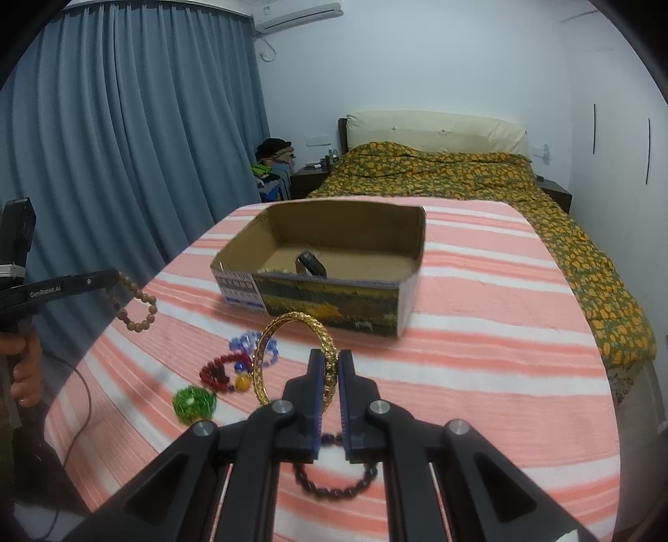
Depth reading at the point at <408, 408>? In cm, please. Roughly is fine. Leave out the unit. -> 23
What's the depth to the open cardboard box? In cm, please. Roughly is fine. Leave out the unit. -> 30
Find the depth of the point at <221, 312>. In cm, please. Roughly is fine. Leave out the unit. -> 39
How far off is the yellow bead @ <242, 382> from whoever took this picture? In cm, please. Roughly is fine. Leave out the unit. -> 27
